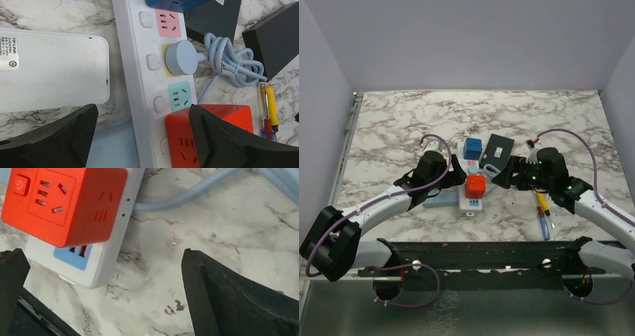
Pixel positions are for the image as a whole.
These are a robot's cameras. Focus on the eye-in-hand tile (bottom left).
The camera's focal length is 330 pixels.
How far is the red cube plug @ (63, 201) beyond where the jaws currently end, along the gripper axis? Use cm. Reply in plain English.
The red cube plug @ (63, 201) lies ahead of the gripper tips, along the gripper axis, by 5.6 centimeters.
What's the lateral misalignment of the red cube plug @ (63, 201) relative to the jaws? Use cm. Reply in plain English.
Relative to the jaws, the side-to-side position of the red cube plug @ (63, 201) is 2.4 centimeters left.
